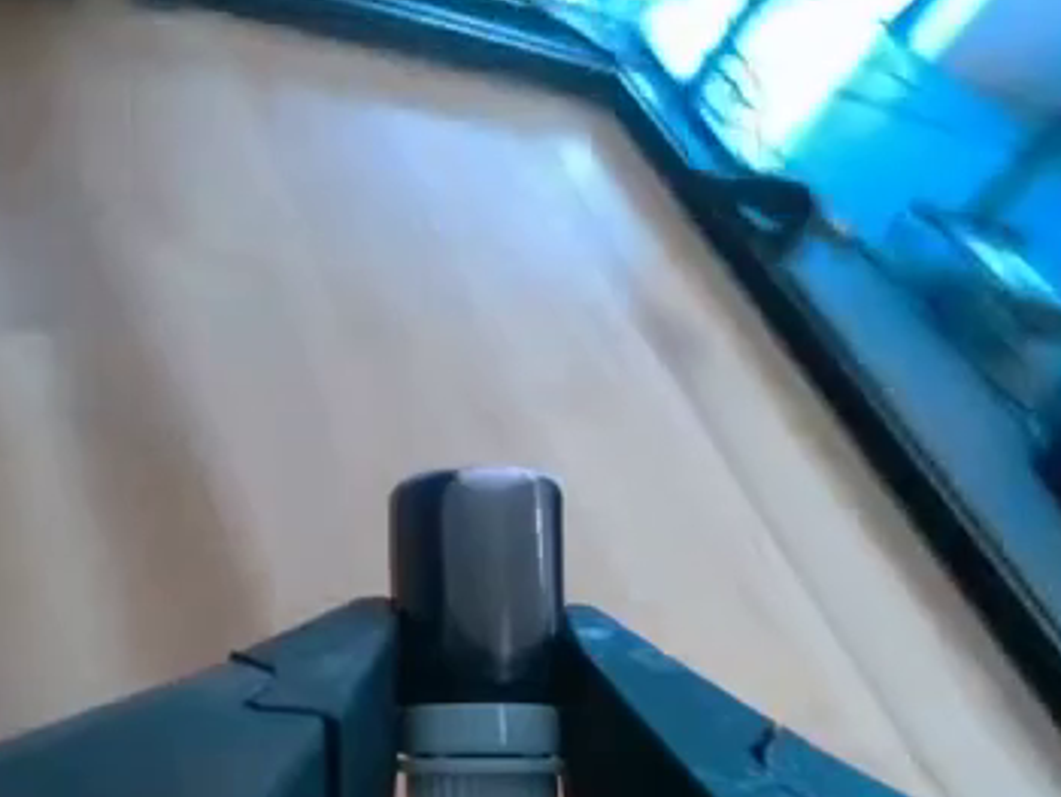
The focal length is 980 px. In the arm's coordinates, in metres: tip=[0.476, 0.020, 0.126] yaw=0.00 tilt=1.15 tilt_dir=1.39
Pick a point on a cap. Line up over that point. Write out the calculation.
Cap: at (483, 546)
Spot straight below the gripper: (489, 641)
Offset right in the picture ≈ -0.005 m
Offset up in the picture ≈ 0.003 m
Picture right, in the arm's axes = (cos(yaw), sin(yaw)) = (cos(0.00), sin(0.00)) = (1.000, 0.000)
Picture up, in the arm's axes = (-sin(yaw), cos(yaw)) = (0.000, 1.000)
Move = offset right × picture right + offset up × picture up = -0.005 × (1.000, 0.000) + 0.003 × (0.000, 1.000) = (-0.005, 0.003) m
Target = tip + move = (0.476, 0.020) + (-0.005, 0.003) = (0.471, 0.023) m
Length of the move = √((-0.005)² + 0.003²) = 0.006 m
Lined up to begin with (within 0.02 m)? 0.006 < 0.02, so yes
